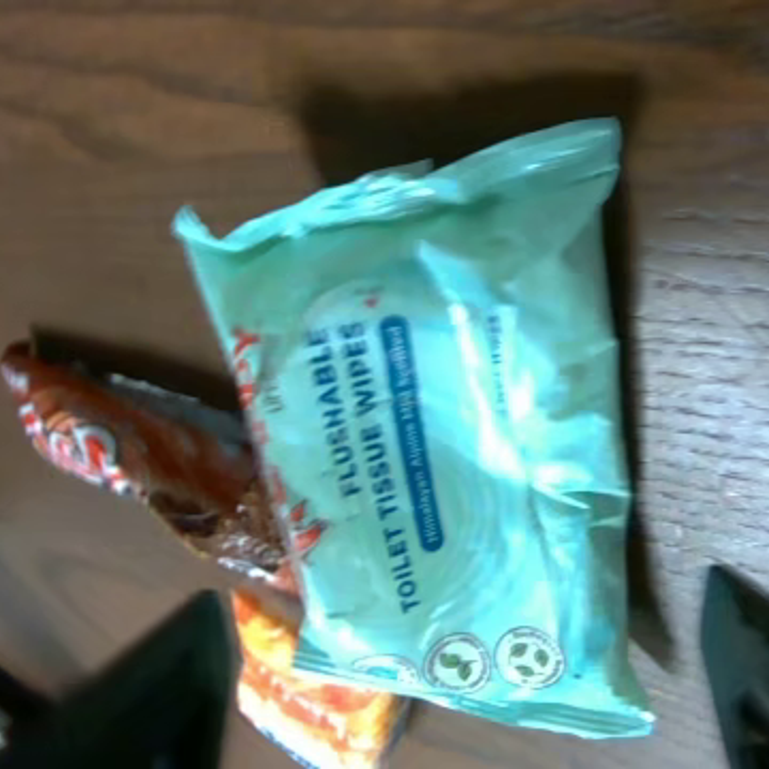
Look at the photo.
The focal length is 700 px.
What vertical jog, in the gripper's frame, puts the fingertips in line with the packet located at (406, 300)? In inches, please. Go 1.4 inches up.
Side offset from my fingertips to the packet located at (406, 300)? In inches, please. I'd say 0.3 inches to the left.
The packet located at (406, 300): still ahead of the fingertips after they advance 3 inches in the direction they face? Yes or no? no
